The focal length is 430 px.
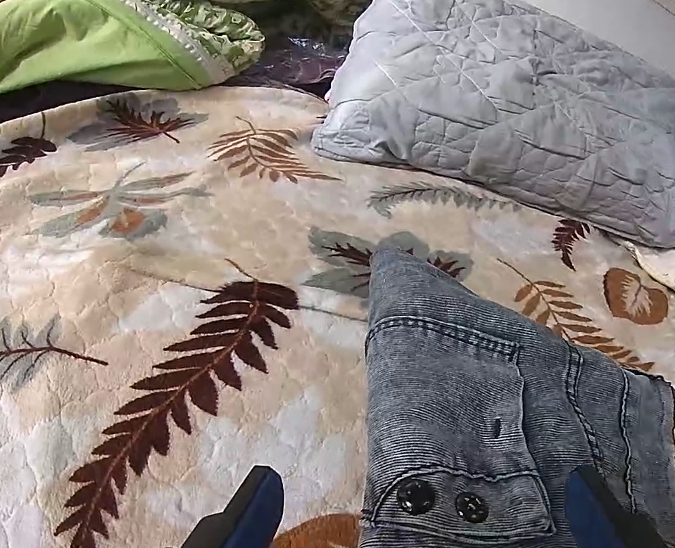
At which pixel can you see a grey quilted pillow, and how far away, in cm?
(513, 106), 49.4 cm

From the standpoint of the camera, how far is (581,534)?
7.8cm

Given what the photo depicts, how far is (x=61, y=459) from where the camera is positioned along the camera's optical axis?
16.4 cm

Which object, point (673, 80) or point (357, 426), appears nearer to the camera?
point (357, 426)

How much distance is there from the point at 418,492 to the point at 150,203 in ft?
1.054

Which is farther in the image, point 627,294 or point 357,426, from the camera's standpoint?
point 627,294

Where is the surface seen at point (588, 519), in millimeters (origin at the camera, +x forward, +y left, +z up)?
(77, -58, -57)

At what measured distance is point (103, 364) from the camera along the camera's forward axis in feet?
0.705

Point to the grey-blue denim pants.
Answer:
[493, 478]

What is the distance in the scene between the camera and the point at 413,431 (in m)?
0.167

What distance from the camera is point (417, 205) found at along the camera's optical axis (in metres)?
0.472

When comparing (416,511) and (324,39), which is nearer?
(416,511)

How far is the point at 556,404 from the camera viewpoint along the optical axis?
198 millimetres

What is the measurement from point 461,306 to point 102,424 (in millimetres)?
204

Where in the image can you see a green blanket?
(92, 41)

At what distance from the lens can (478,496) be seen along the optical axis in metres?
0.147

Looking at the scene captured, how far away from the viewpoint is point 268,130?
1.737 feet

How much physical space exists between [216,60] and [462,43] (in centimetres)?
33.5

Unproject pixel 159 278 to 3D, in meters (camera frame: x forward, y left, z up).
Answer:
(0.277, 0.121, 0.001)

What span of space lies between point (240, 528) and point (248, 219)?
0.307 m

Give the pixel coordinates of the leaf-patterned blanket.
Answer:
(105,310)
